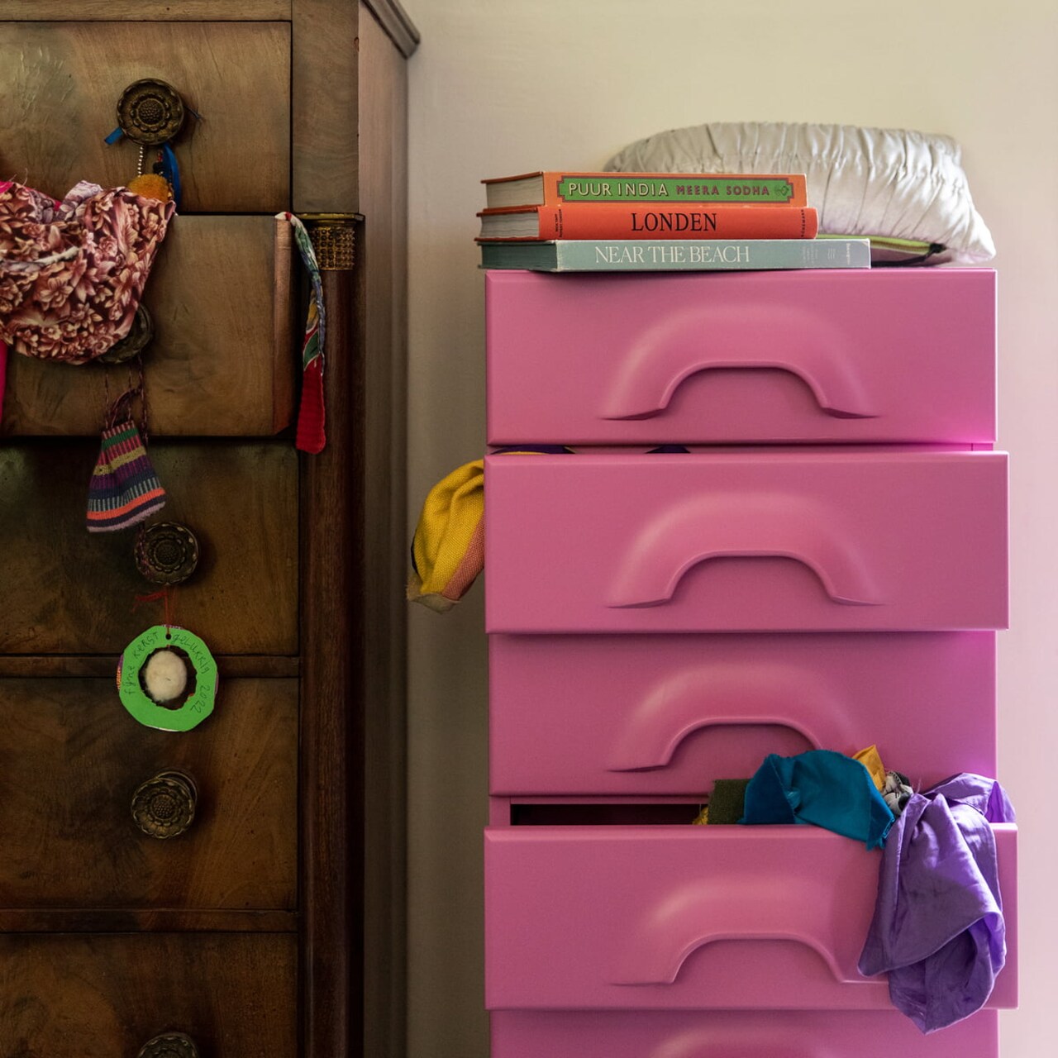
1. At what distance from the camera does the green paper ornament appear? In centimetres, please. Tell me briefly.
Depth: 135 cm.
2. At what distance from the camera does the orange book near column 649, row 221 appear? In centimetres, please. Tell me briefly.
Depth: 134 cm.
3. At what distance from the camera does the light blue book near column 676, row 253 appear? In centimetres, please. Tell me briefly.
Depth: 132 cm.
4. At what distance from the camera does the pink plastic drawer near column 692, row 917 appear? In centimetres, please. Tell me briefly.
Depth: 128 cm.
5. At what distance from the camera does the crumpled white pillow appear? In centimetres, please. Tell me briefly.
Depth: 155 cm.
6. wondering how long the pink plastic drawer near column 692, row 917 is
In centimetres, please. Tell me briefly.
About 39 cm, I think.
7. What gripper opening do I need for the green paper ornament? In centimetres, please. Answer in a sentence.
I'd estimate 8 cm.
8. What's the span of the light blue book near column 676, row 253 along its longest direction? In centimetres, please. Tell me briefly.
Maybe 29 cm.
